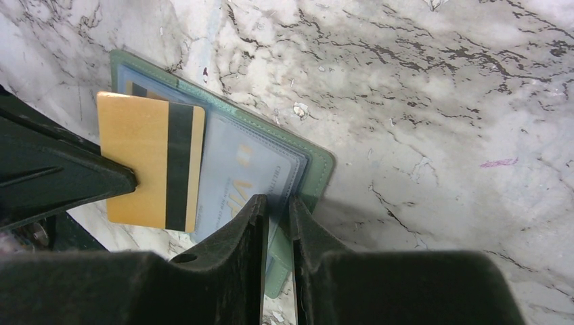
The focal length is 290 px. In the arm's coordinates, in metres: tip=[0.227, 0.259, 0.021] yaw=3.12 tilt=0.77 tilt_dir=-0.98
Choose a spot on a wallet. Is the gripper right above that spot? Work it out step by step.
Wallet: pixel (260, 160)
Where the gripper would land: (282, 198)
Offset right in the image: about -0.013 m
Offset up in the image: about 0.019 m
Image right, in the arm's axes = (cos(yaw), sin(yaw)) = (cos(3.12), sin(3.12)) = (-1.000, 0.022)
Image up, in the arm's axes = (-sin(yaw), cos(yaw)) = (-0.022, -1.000)
Move = offset right * image right + offset up * image up = -0.013 * (-1.000, 0.022) + 0.019 * (-0.022, -1.000) = (0.013, -0.019) m
Target = tip + move = (0.227, 0.259) + (0.013, -0.019) = (0.240, 0.240) m
Length of the move = sqrt(0.013^2 + (-0.019)^2) = 0.023 m
Lined up (within 0.02 m)? 0.023 >= 0.02, so no
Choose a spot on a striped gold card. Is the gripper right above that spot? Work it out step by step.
Striped gold card: pixel (152, 128)
Where the gripper would land: (282, 198)
Offset right in the image: about -0.071 m
Offset up in the image: about 0.034 m
Image right, in the arm's axes = (cos(yaw), sin(yaw)) = (cos(3.12), sin(3.12)) = (-1.000, 0.022)
Image up, in the arm's axes = (-sin(yaw), cos(yaw)) = (-0.022, -1.000)
Move = offset right * image right + offset up * image up = -0.071 * (-1.000, 0.022) + 0.034 * (-0.022, -1.000) = (0.070, -0.036) m
Target = tip + move = (0.227, 0.259) + (0.070, -0.036) = (0.297, 0.223) m
Length of the move = sqrt(0.070^2 + (-0.036)^2) = 0.079 m
Lined up (within 0.02 m)? 0.079 >= 0.02, so no
